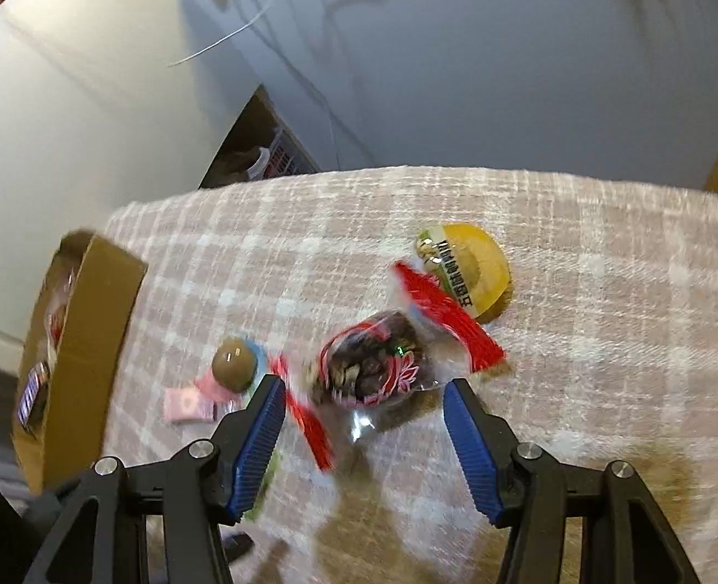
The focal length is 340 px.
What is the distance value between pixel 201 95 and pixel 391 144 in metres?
0.41

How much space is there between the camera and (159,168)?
1.495 ft

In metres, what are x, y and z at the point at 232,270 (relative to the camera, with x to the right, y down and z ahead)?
(-0.083, -0.014, 0.212)

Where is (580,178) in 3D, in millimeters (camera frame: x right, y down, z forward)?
(112, -58, 139)

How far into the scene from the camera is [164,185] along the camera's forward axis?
471mm

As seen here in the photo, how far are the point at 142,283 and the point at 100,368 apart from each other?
85 millimetres

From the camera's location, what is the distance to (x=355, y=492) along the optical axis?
130mm

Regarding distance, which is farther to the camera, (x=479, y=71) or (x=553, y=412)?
(x=479, y=71)

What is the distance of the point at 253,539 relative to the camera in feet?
0.45

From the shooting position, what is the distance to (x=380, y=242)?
173 mm

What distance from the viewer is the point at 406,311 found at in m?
0.15

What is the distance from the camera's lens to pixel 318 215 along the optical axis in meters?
0.20

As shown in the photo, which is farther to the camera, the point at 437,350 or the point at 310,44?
the point at 310,44

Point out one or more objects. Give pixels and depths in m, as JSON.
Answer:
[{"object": "cardboard box", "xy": [84, 336], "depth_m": 0.208}, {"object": "yellow round snack", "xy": [469, 270], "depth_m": 0.128}]

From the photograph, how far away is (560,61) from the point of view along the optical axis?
0.38 meters

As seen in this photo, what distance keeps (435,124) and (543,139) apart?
218mm

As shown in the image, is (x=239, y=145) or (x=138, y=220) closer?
(x=138, y=220)

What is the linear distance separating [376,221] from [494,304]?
0.252ft
